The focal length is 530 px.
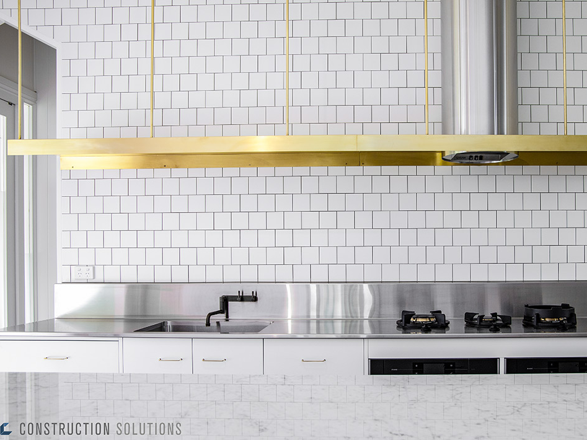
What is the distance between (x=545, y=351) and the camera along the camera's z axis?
8.37ft

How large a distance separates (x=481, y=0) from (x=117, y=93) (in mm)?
2247

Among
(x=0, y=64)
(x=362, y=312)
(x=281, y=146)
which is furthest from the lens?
(x=0, y=64)

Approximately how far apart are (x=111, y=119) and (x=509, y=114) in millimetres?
2401

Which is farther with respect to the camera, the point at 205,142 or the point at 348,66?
the point at 348,66

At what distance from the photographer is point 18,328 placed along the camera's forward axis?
2.85 meters

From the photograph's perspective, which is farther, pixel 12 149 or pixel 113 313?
pixel 113 313

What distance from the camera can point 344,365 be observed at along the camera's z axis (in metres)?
2.58

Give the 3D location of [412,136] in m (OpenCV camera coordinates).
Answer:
(0.58, -0.40, 2.55)

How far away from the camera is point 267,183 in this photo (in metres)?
3.32

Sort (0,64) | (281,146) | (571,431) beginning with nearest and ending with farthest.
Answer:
(571,431) < (281,146) < (0,64)

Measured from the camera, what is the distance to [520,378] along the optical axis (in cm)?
113

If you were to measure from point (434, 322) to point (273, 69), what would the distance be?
1.82 m

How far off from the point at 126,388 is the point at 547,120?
3060mm

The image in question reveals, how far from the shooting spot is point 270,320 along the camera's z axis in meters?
3.16

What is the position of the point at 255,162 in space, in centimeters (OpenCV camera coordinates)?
(-22, -33, 304)

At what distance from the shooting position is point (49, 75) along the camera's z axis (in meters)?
4.23

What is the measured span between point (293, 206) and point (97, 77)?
1.50 meters

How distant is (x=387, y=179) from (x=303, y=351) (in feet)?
4.07

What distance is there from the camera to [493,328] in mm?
2643

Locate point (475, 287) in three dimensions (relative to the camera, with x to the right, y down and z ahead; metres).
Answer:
(1.09, 0.40, 3.15)

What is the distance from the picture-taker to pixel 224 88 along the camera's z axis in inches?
132

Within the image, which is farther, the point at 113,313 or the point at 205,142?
the point at 113,313
